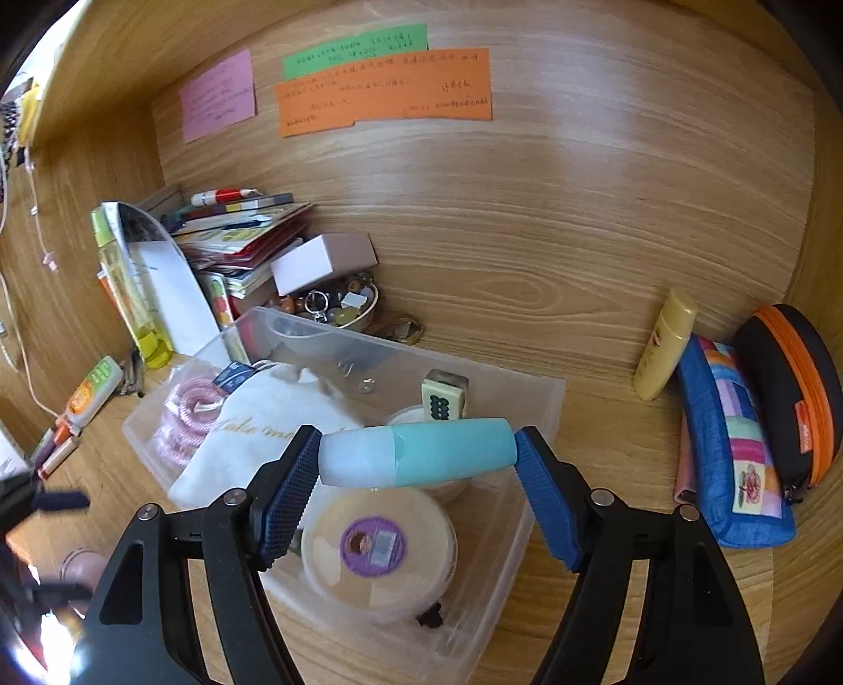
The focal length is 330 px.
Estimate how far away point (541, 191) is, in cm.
21.9
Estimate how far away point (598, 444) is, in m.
0.214
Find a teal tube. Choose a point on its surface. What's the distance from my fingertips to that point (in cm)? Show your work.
Where the fingertips would meet: pixel (418, 439), depth ≈ 12.9 cm
Teal tube: pixel (422, 452), depth ≈ 10.6 cm
Ahead = object depth − fingertip depth = 10.6 − 12.9 = -2.3 cm
Right of the fingertips ≈ 0.1 cm
Down from the fingertips ≈ -0.2 cm
Straight-line distance = √(ahead² + right² + down²) = √((-2.3)² + 0.1² + (-0.2)²) = 2.3 cm
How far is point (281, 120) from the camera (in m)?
0.240
